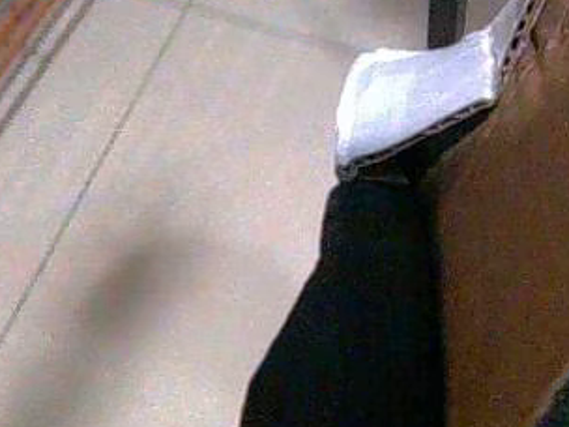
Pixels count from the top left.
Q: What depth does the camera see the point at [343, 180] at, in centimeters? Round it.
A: 10 cm.
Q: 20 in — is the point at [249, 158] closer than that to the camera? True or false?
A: False.
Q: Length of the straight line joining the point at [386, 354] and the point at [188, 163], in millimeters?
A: 835 mm.
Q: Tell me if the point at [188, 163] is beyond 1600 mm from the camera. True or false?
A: False.
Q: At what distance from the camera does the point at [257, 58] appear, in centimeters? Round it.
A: 92 cm.
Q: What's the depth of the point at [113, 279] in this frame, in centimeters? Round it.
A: 85 cm.
